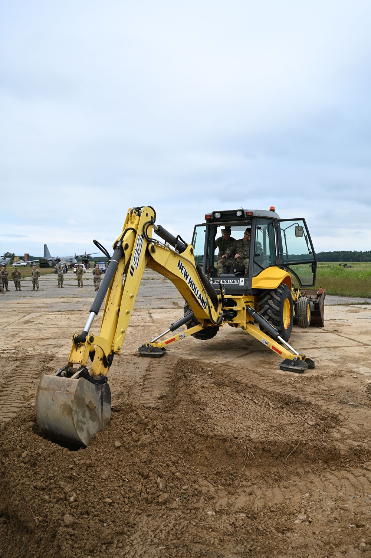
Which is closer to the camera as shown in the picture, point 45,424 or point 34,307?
point 45,424

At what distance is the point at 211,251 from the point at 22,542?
218 inches

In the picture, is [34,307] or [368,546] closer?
[368,546]

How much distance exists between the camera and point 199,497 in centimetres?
304

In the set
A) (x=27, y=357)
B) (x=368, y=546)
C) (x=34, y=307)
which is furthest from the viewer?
(x=34, y=307)

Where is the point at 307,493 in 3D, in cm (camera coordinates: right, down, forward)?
(91, 161, 307)

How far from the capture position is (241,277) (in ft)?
22.1

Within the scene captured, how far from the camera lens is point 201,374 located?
5.88 m

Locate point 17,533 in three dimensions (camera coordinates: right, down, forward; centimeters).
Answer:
(-109, 166, 268)

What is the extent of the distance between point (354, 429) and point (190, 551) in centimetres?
233

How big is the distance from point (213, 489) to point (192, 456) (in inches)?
17.6

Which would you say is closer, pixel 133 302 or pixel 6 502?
pixel 6 502

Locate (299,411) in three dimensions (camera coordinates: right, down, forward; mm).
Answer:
(1251, 1452, 4492)

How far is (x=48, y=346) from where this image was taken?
26.6 feet

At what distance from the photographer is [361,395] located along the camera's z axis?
5.06m

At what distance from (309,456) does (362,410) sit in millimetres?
1363

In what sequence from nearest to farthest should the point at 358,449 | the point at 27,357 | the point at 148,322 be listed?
1. the point at 358,449
2. the point at 27,357
3. the point at 148,322

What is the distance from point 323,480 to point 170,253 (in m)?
2.89

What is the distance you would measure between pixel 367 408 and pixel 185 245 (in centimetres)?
287

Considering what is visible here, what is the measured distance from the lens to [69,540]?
2.54 meters

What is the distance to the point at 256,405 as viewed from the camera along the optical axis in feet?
15.4

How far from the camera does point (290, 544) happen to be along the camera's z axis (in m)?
2.51

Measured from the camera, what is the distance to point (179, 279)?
17.4 feet
